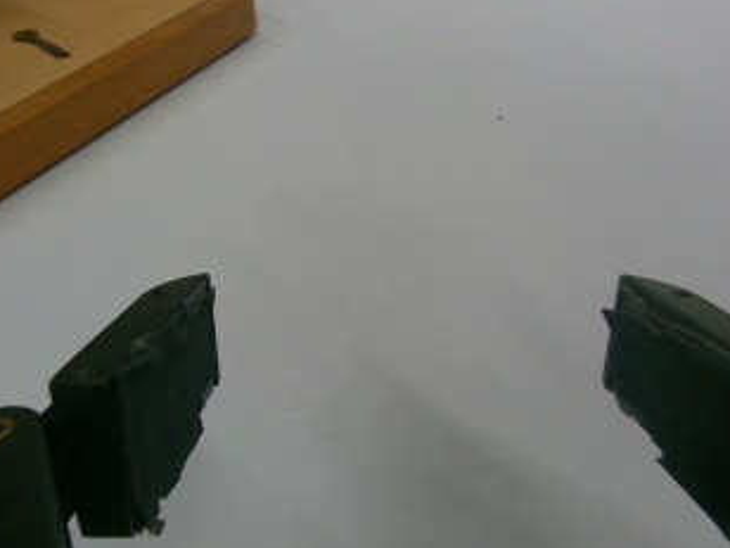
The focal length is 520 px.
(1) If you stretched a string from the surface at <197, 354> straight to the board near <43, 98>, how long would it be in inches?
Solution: 5.4 in
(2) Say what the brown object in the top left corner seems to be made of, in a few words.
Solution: Wood.
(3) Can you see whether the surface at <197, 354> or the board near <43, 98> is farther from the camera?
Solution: the board near <43, 98>
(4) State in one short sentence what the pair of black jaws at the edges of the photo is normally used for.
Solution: They are normally used for gripping and holding objects.
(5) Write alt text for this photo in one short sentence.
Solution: Two worn black gripper fingers over a plain white surface, with the corner of a wooden object at the top left.
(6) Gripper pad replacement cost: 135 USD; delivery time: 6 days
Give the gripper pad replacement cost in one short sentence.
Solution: The gripper pad replacement costs 135 USD.
